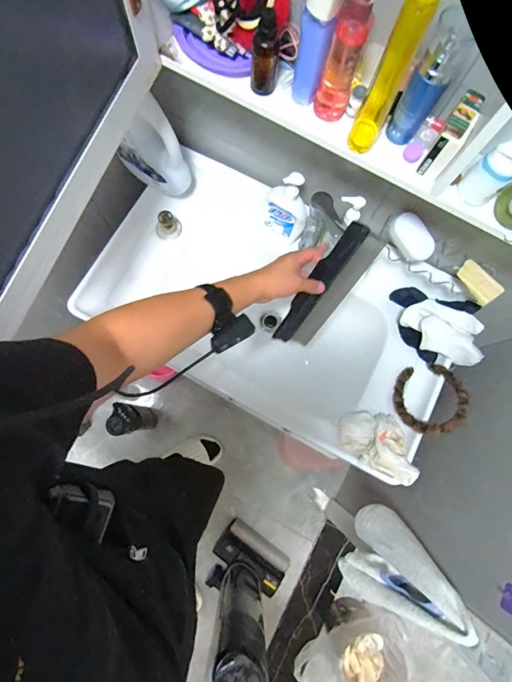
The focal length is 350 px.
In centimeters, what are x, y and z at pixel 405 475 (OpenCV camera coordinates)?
(29.6, 26.6, 68.6)

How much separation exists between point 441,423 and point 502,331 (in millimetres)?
365

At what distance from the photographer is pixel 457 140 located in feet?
1.409

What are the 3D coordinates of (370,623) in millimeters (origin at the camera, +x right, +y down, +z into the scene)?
(370, 916, 1126)

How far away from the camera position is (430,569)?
26.56 inches

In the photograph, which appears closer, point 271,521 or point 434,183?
point 434,183

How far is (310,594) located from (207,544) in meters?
0.438

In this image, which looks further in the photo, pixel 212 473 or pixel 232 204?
pixel 212 473

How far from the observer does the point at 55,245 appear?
43.4 centimetres

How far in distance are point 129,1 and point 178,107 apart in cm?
35.4

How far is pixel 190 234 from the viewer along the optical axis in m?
0.854

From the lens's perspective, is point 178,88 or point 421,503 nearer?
point 178,88

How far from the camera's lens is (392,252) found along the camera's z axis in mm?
712

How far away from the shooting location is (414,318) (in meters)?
0.746

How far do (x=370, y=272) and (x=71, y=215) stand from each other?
2.111 ft

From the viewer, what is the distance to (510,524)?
0.648 meters

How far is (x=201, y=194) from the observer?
0.834 m

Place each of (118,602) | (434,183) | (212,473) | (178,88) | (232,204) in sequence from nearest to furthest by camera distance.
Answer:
(118,602) → (434,183) → (178,88) → (232,204) → (212,473)

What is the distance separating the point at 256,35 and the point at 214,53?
93mm

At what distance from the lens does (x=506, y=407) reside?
2.659 ft

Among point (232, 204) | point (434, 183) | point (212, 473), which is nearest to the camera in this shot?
point (434, 183)

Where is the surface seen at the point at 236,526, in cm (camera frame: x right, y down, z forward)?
(-7.6, 71.6, 134.0)

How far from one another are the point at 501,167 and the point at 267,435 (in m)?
1.225
